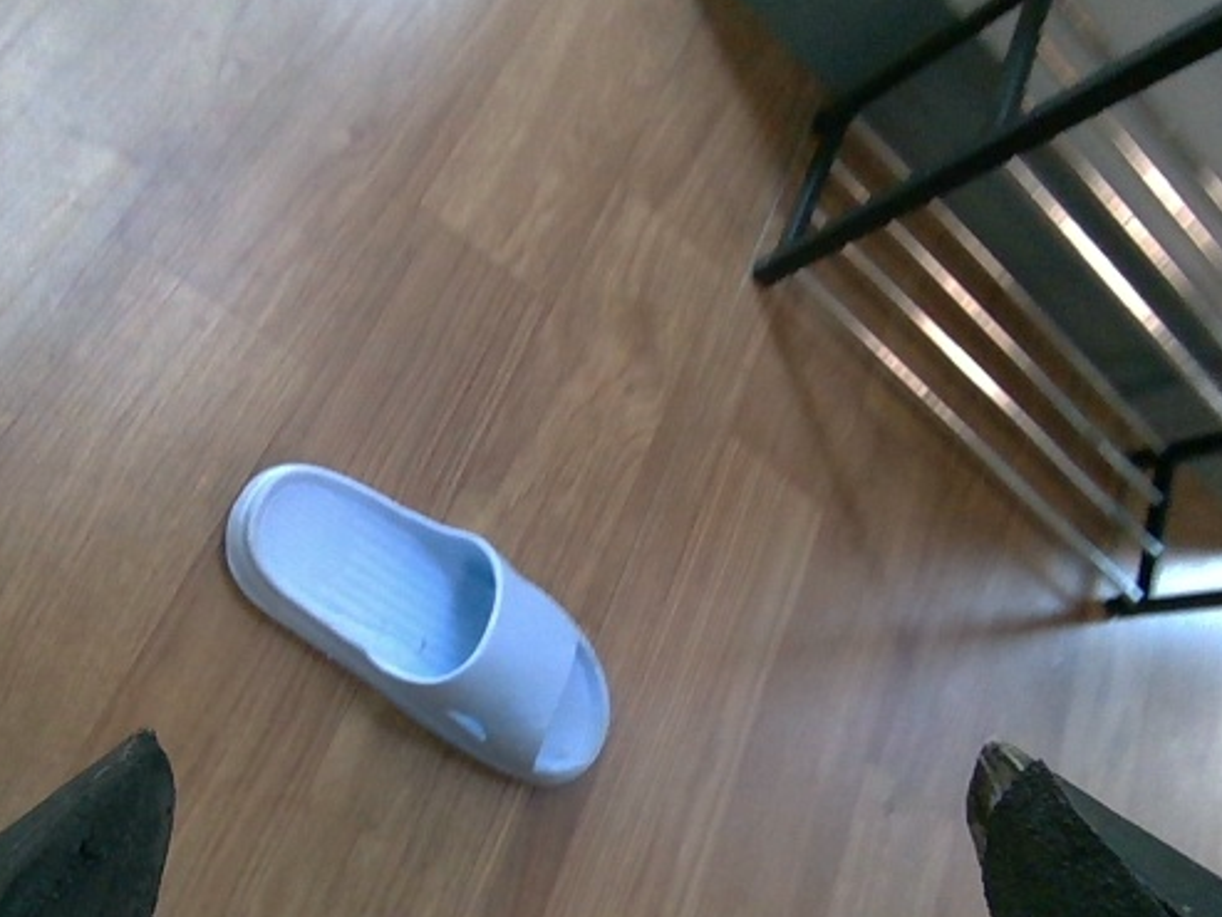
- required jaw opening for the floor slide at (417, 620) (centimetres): 9.6
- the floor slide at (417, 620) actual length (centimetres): 24.4
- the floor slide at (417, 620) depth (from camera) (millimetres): 535
